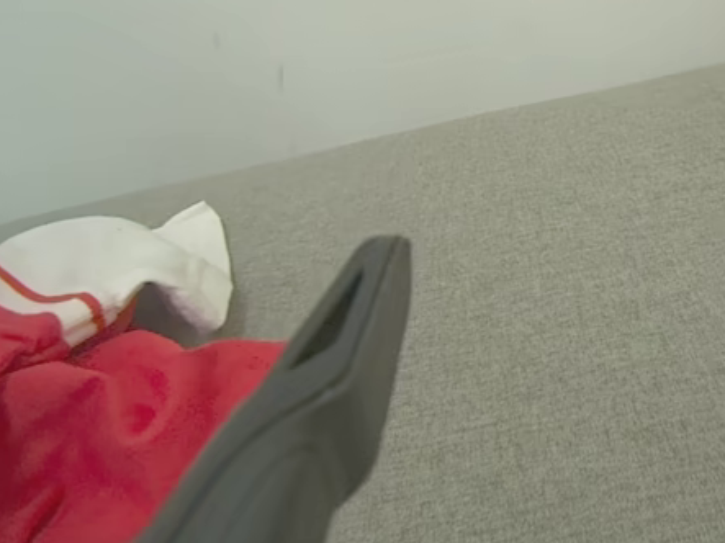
**Question:** Which one's nearer, the spot at 434,532 or the spot at 720,113?
a: the spot at 434,532
b: the spot at 720,113
**Answer:** a

**Question:** Depth of the spot at 264,193 from the viewer?
a: 0.854 meters
b: 1.719 meters
c: 0.425 meters
d: 3.460 meters
**Answer:** c

**Question:** How big is the depth gap between the spot at 490,25 and the spot at 606,298?
a: 0.311 meters
b: 0.509 meters
**Answer:** a

**Question:** Range to the spot at 179,151?
a: 1.975 meters
b: 0.662 meters
c: 1.144 meters
**Answer:** b

**Question:** What's the distance to the spot at 684,344 from the camera position?
a: 0.382 meters
b: 0.235 meters
**Answer:** b

